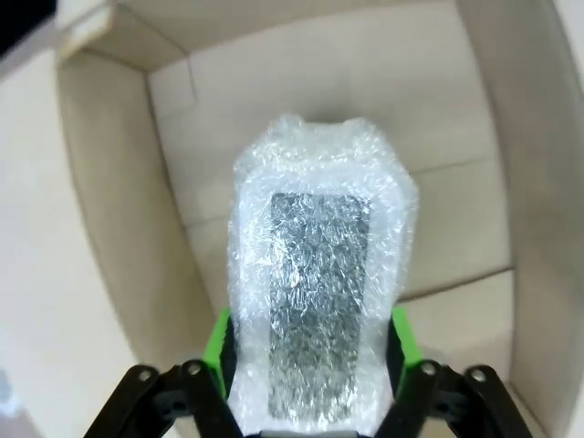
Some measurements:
Is there an open brown cardboard box in view? True or false? Answer: True
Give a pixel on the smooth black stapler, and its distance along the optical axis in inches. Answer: I'd need a view that shows the smooth black stapler, and this one doesn't.
